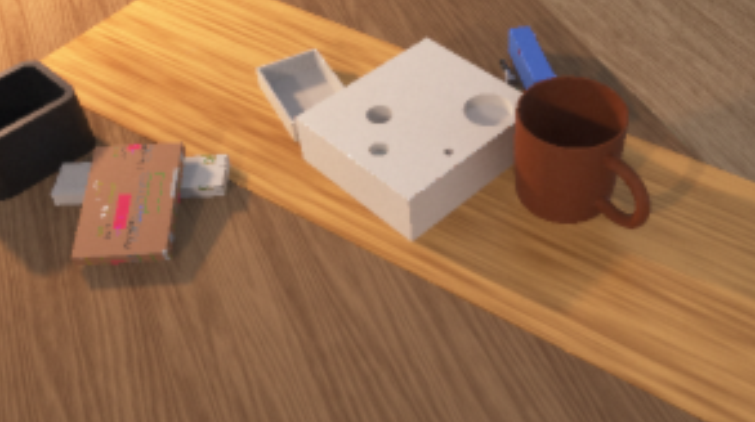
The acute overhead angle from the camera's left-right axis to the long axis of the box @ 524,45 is 81 deg.
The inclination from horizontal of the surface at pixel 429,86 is 0 deg.
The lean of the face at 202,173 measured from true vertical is 88 deg.
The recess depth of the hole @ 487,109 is 10 millimeters.
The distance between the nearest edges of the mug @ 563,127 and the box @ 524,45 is 58 millimeters.
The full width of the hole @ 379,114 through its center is 21 millimeters.
